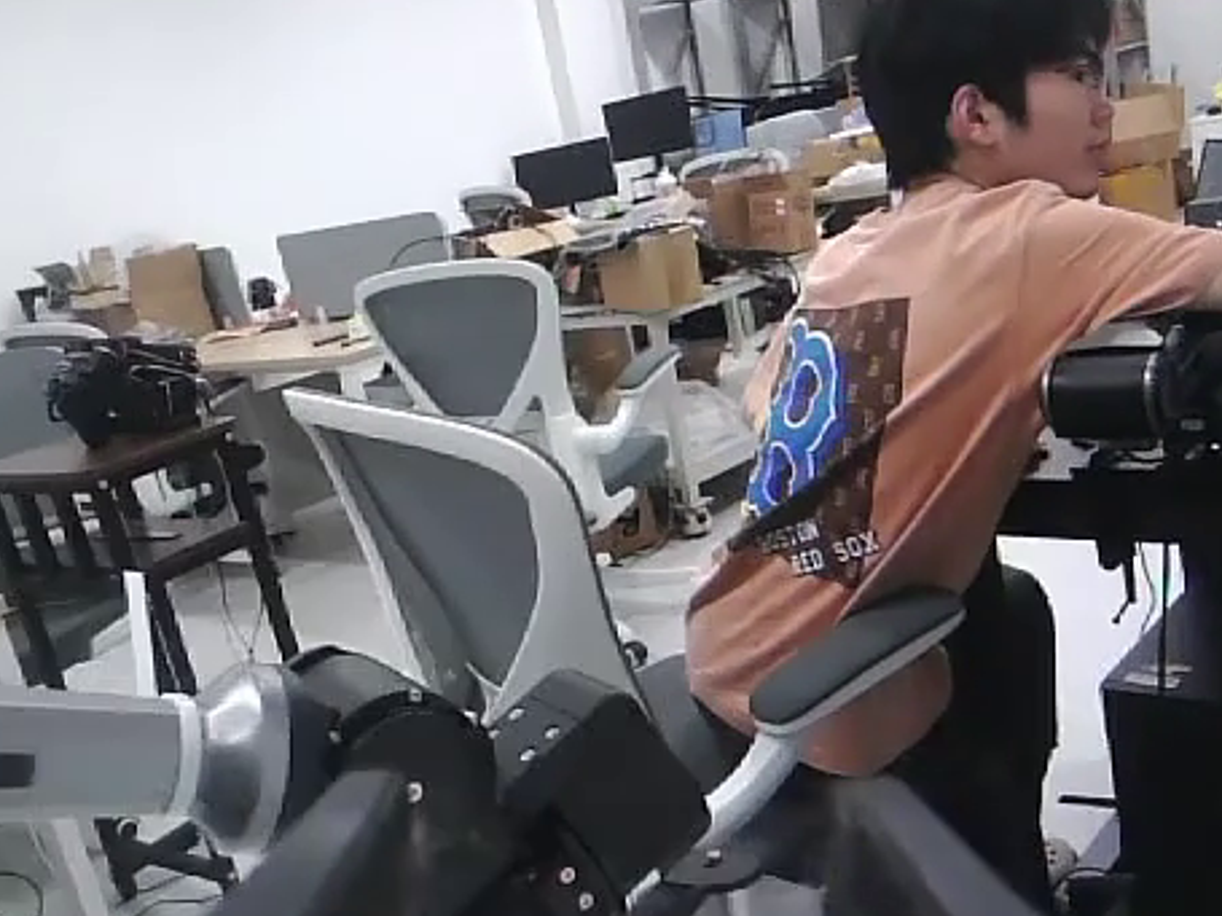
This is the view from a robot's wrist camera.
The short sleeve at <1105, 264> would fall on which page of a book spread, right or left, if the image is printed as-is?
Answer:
right
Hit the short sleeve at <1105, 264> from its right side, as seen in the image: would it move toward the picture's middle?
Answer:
yes
